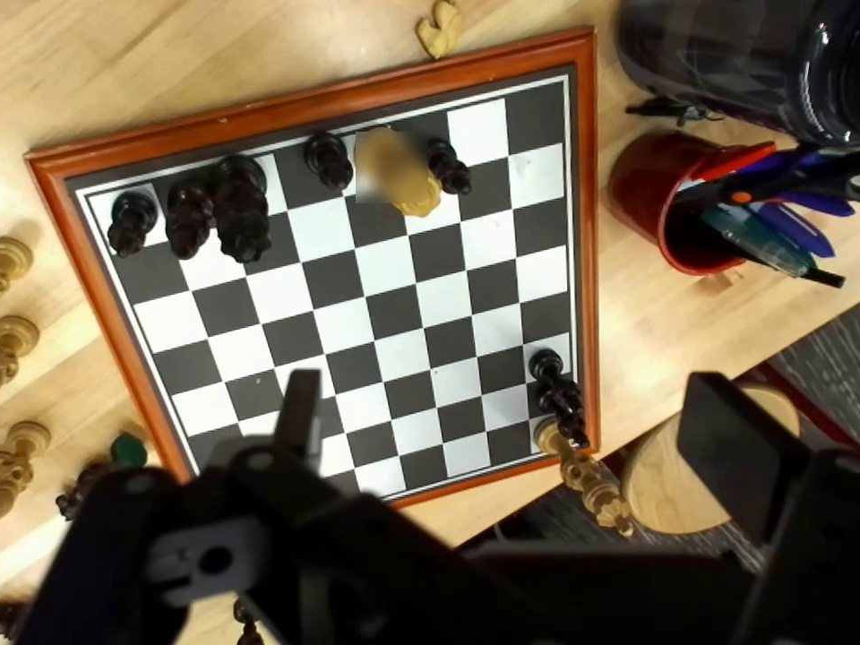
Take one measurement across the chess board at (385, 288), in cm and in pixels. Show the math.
True size ≈ 36.4 cm
Edges: (115, 350), (593, 242)
Size in the image = √((593 - 115)² + (350 - 242)²) = 490 px
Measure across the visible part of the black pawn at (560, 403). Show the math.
True size ≈ 8.0 cm
Edges: (546, 349), (571, 446)
Size in the image = √((571 - 546)² + (446 - 349)²) = 100 px
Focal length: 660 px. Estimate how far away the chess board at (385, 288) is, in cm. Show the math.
Depth = focal length × true size / size in the image = 660 × 36.4 / 490 = 49.0 cm
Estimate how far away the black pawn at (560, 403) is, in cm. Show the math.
Depth = focal length × true size / size in the image = 660 × 8.0 / 100 = 52.8 cm
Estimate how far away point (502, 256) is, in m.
0.492
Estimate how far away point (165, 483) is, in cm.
10.6
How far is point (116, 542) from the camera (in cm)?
9.2
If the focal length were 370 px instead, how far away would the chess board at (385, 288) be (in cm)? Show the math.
Depth = focal length × true size / size in the image = 370 × 36.4 / 490 = 27.5 cm
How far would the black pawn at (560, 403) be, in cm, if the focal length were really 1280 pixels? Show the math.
Depth = focal length × true size / size in the image = 1280 × 8.0 / 100 = 102.4 cm
